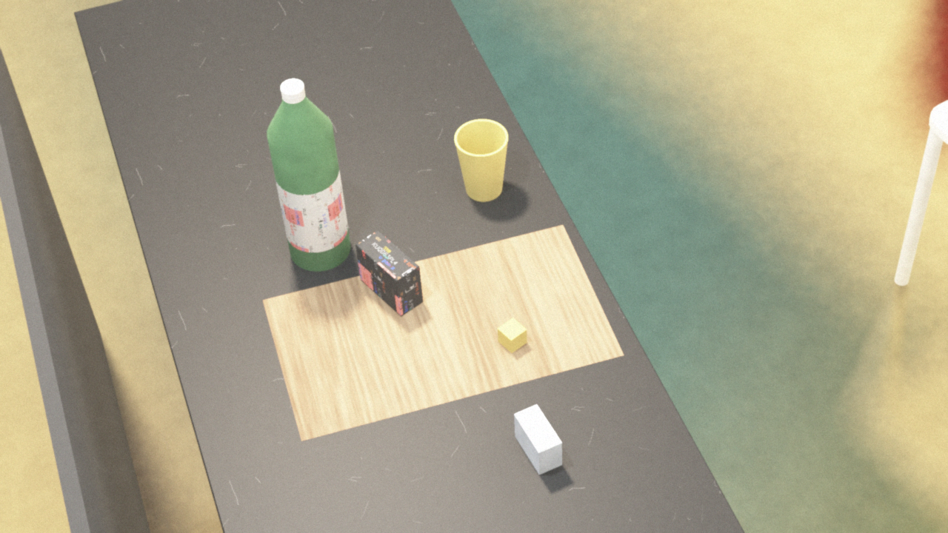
<question>What's the straight distance from the box @ (389, 273) over to the spot at (555, 165)?
(A) 143 cm (B) 90 cm (C) 227 cm (D) 57 cm</question>
<answer>A</answer>
<question>Estimate the real-world distance between the cube @ (512, 335) and the cup @ (482, 158).
(A) 57 cm (B) 28 cm</question>
<answer>B</answer>
<question>If I'm looking through this camera, how far away is the box @ (389, 273)?
(A) 212 cm (B) 106 cm</question>
<answer>A</answer>
<question>Find the depth of the spot at (529, 458).
(A) 200 cm (B) 122 cm</question>
<answer>A</answer>
<question>Let me know the depth of the spot at (676, 346).
(A) 679 cm (B) 314 cm</question>
<answer>B</answer>
